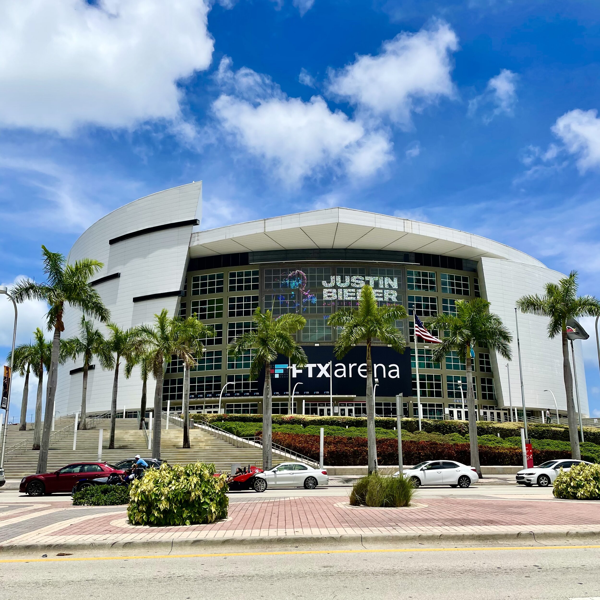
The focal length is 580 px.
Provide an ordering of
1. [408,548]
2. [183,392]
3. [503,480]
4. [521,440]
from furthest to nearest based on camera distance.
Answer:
1. [183,392]
2. [521,440]
3. [503,480]
4. [408,548]

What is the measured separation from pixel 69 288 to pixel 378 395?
141 feet

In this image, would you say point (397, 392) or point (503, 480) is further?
point (397, 392)

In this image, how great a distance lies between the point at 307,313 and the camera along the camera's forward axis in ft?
241

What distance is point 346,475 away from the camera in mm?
37875

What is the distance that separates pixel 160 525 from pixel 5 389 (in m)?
30.8

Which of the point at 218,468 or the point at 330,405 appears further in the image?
the point at 330,405

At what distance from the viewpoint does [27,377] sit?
63594mm

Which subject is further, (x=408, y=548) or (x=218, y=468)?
(x=218, y=468)

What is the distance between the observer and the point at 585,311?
40531 millimetres

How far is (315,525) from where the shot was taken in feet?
37.9

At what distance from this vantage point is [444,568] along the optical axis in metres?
8.13

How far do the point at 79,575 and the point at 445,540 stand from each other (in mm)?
6067

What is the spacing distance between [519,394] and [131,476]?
198 ft

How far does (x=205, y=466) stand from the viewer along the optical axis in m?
12.8

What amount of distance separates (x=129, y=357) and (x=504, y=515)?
136ft

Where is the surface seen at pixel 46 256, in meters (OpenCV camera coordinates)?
(-15.34, -2.65, 35.06)

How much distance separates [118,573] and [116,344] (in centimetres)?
4383

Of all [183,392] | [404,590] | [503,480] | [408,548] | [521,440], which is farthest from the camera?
[183,392]

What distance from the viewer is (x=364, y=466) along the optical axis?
39406mm

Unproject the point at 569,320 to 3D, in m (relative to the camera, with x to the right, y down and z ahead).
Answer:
(19.31, 1.47, 41.53)

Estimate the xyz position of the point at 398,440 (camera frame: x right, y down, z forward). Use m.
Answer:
(5.47, 7.82, 32.16)

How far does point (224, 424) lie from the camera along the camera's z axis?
49.9 meters
